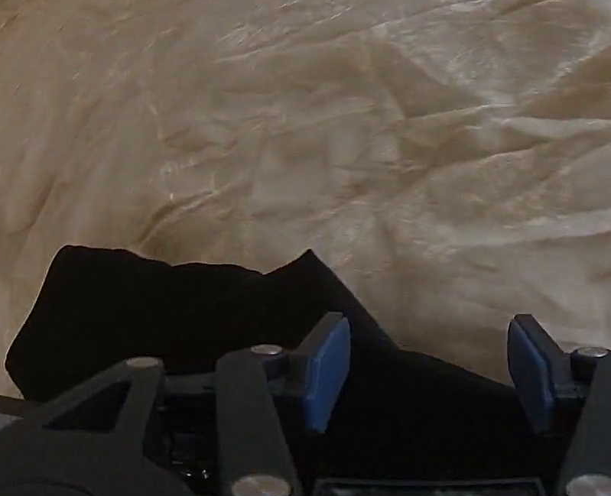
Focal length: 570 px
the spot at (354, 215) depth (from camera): 327mm
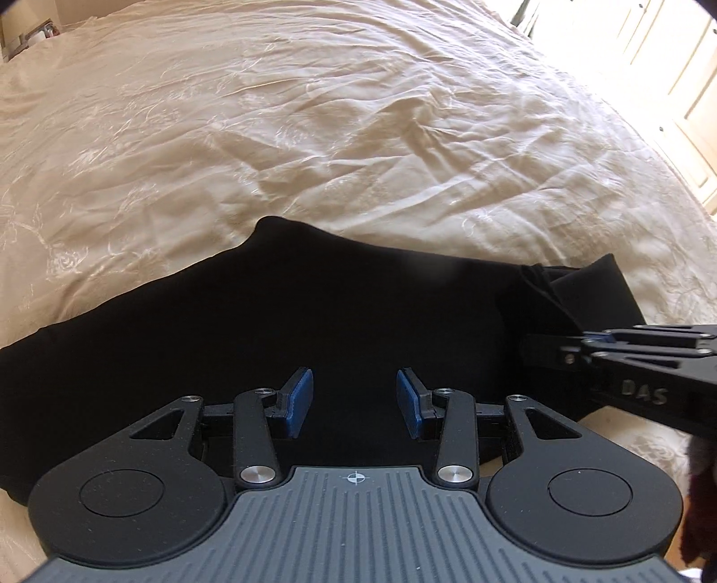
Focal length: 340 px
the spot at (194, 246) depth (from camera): 243mm
